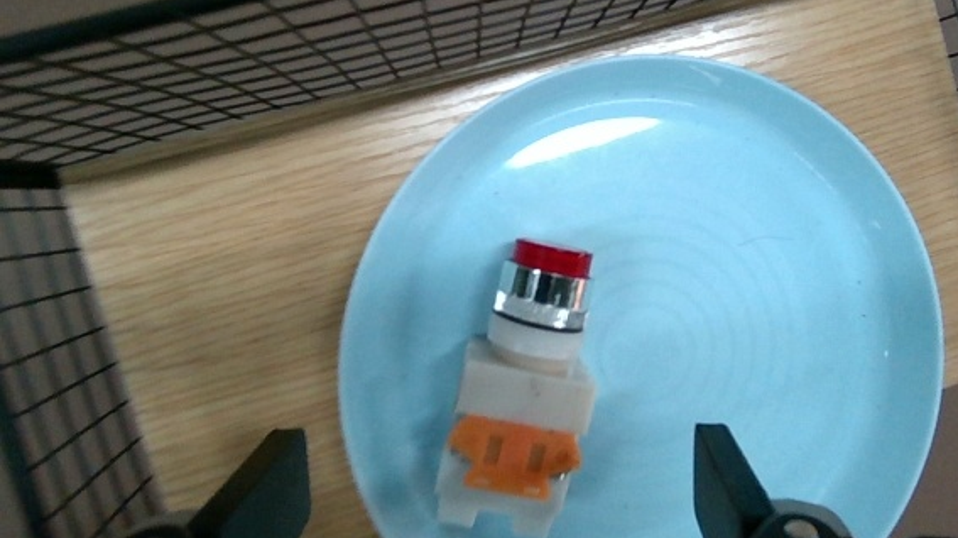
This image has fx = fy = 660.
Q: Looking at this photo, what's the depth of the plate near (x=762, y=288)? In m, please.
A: 0.22 metres.
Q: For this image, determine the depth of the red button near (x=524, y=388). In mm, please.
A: 188 millimetres.
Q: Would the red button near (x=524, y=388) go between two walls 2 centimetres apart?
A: No.
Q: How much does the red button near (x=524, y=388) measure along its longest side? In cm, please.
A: 8 centimetres.
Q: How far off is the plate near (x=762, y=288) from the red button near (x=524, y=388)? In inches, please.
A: 4 inches.
